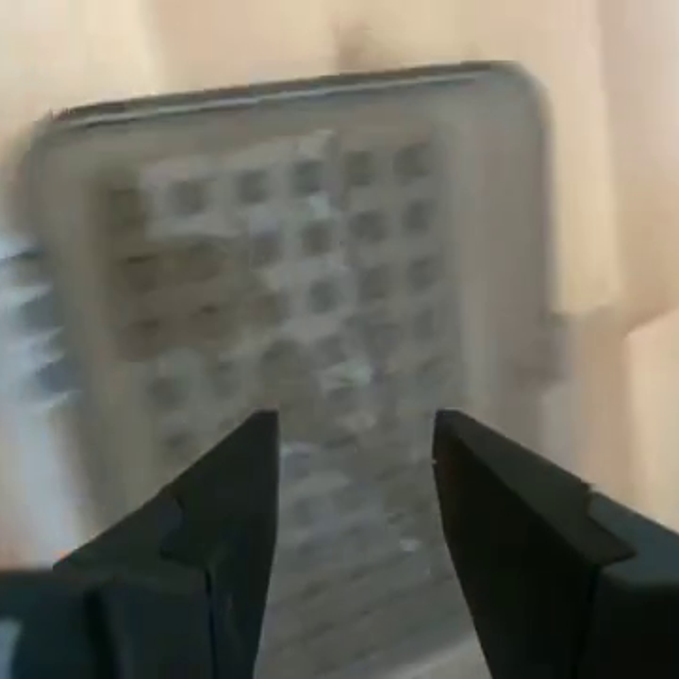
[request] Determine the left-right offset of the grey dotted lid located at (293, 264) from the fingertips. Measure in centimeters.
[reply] left: 1.4 centimeters
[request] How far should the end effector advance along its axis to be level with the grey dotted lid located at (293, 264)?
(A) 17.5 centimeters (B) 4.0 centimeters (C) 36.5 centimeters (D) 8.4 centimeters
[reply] D
